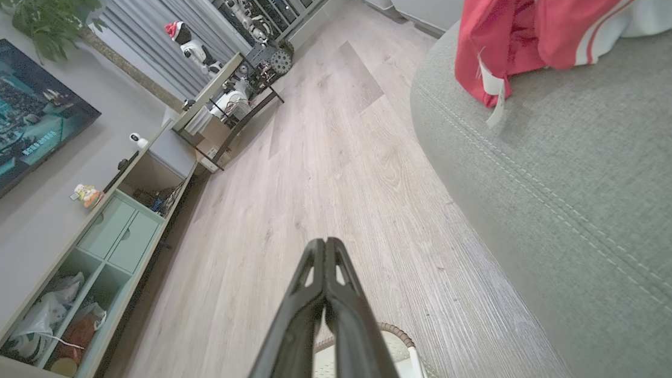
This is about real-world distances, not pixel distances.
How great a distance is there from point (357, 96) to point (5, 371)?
5.823 ft

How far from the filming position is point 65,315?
4.140ft

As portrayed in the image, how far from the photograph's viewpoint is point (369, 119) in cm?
120.4

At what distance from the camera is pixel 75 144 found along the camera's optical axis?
1957 mm

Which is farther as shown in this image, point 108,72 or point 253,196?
point 108,72

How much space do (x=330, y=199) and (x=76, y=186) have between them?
70.70 inches

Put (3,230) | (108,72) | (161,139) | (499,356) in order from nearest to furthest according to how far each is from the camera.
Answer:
(499,356)
(3,230)
(161,139)
(108,72)

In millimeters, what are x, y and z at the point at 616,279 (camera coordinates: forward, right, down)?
(161, 150, 48)

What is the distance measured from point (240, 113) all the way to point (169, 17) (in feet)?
4.606

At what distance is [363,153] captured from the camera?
42.21 inches

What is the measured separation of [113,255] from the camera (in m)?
1.463

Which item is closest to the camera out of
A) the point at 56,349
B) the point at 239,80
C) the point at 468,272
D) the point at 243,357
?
the point at 468,272

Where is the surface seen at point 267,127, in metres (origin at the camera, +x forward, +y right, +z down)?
(2.167, -0.501, -0.449)

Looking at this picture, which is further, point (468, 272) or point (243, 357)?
point (243, 357)

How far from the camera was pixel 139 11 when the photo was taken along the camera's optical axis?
9.746ft

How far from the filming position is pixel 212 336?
969 mm

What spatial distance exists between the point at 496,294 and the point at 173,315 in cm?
132.0

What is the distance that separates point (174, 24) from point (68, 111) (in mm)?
1390

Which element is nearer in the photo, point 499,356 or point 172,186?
point 499,356

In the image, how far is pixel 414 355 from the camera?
38.4 centimetres

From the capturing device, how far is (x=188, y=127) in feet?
6.930

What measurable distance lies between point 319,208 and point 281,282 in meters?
0.278

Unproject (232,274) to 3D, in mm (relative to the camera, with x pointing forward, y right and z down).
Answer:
(1153, -410, 340)
